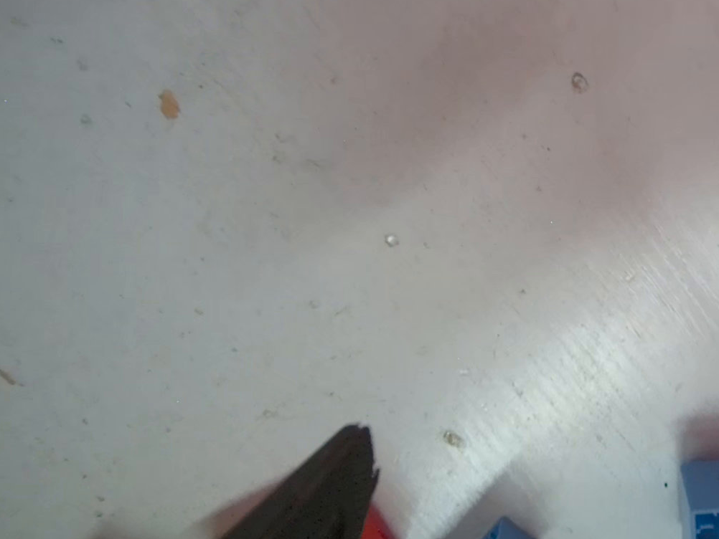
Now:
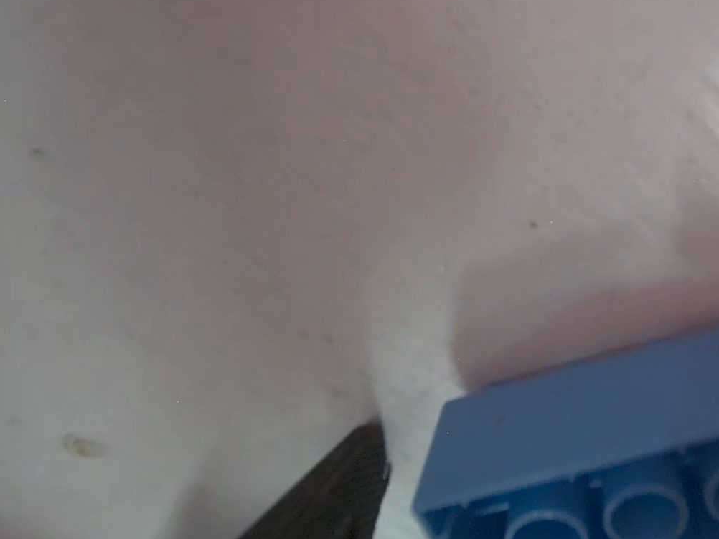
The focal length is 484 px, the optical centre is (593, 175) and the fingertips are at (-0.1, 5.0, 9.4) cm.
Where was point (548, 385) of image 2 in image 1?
out of view
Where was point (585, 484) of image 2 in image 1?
out of view
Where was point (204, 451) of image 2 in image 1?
[514, 457]
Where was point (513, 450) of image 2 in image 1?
out of view
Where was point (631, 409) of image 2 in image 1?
out of view
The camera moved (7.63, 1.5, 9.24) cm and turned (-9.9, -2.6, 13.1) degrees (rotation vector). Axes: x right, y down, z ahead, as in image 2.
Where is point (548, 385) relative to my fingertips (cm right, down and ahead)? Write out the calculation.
Same point in image 1: out of view, so can't triangulate
Depth ~ 8.5 cm
Right of the camera ~ -0.8 cm
Down from the camera ~ 3.4 cm
Offset = (right, down, depth) - fingertips = (-0.8, 3.4, 8.5) - (-0.1, 5.0, 9.4) = (-0.7, -1.6, -0.9) cm
If I closed now, would that point be between the fingertips? no
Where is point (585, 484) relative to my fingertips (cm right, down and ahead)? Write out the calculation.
Same point in image 1: out of view, so can't triangulate
Depth ~ 7.6 cm
Right of the camera ~ -0.1 cm
Down from the camera ~ 4.6 cm
Offset = (right, down, depth) - fingertips = (-0.1, 4.6, 7.6) - (-0.1, 5.0, 9.4) = (0.0, -0.4, -1.8) cm
If I closed now, would that point be between the fingertips? maybe
